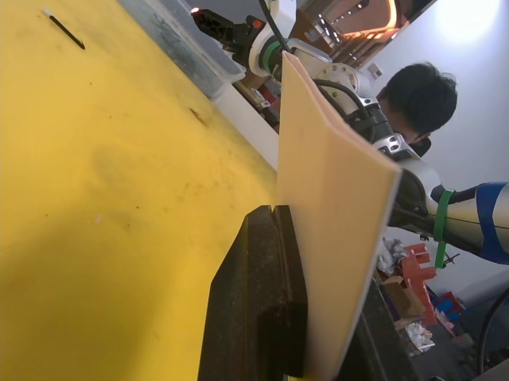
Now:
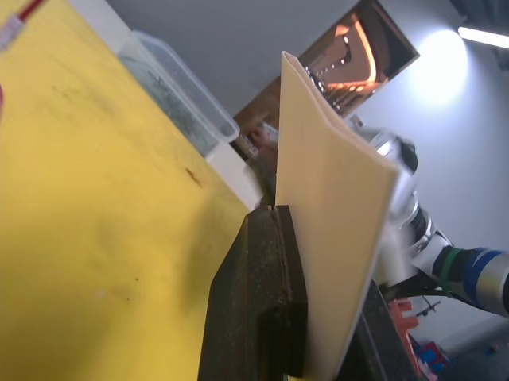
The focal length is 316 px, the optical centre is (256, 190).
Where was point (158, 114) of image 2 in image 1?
[158, 54]
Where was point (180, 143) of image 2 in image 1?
[182, 83]
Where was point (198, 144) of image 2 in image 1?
[202, 86]
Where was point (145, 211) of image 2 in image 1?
[146, 145]
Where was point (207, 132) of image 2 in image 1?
[210, 71]
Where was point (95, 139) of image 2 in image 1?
[88, 71]
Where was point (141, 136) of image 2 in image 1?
[140, 72]
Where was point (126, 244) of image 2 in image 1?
[125, 173]
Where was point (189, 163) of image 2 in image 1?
[193, 104]
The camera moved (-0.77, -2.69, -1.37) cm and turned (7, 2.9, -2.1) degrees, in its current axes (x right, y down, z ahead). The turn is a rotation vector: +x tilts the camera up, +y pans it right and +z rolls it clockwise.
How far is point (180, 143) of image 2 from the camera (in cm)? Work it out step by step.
Same point in image 1: (182, 83)
Lens distortion: small
Corrected for the turn = (182, 83) rotated by (-7, -2.9, 2.1) degrees = (171, 121)
Parallax in y = 121 - 143 = -22 px
Pixels from centre = 121 - 190 = -69 px
Depth = (focal length * move down - pixels from centre * move ahead) / parallax = (316 * (-2.69) - (-69) * (-1.37)) / (-22) = (-850.04 - 94.53) / (-22) = -944.57 / (-22) = 42.9 cm
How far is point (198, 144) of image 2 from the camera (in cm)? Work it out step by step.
Same point in image 1: (202, 86)
Lens distortion: small
Corrected for the turn = (202, 86) rotated by (-7, -2.9, 2.1) degrees = (190, 124)
Parallax in y = 124 - 144 = -20 px
Pixels from centre = 124 - 190 = -66 px
Depth = (focal length * move down - pixels from centre * move ahead) / parallax = (316 * (-2.69) - (-66) * (-1.37)) / (-20) = (-850.04 - 90.42) / (-20) = -940.46 / (-20) = 47.0 cm
